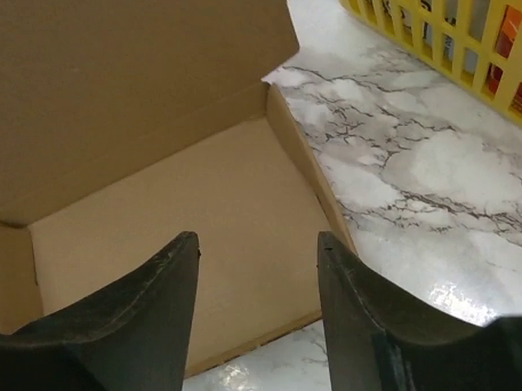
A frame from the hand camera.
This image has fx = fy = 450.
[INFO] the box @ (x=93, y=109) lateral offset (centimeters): left 8.7
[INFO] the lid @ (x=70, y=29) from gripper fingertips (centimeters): 11.9
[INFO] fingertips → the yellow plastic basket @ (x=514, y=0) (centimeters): 13.5
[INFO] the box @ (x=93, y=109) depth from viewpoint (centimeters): 23.1
